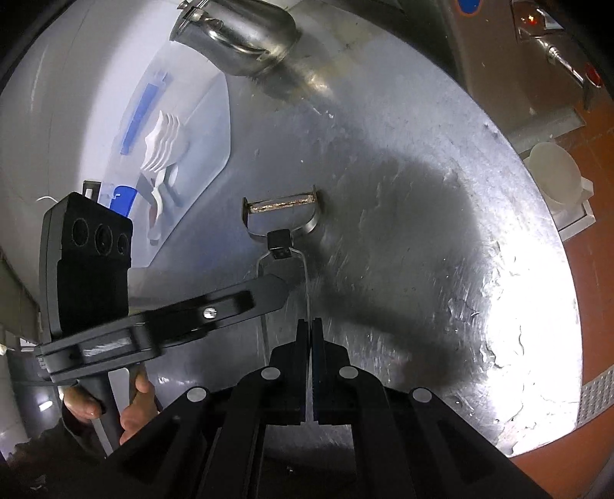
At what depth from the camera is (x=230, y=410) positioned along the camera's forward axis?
0.060 meters

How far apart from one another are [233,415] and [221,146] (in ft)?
0.974

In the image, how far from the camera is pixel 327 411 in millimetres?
66

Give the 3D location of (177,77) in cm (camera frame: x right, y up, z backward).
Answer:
(-28.9, 41.8, -35.5)

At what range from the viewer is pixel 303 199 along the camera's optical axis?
0.178 metres

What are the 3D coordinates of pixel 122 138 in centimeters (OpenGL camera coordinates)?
(-49.4, 33.1, -42.9)

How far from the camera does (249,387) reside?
0.235 ft

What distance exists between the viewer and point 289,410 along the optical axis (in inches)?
2.61

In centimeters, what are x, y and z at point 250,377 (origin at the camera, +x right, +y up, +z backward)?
(-2.0, -4.2, -7.7)

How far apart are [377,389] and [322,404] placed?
0.77 inches

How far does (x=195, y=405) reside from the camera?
0.062m

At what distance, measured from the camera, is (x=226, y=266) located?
0.809 feet

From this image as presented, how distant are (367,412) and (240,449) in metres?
0.039

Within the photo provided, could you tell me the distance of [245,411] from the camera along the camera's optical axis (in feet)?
0.197

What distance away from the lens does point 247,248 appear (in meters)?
0.227
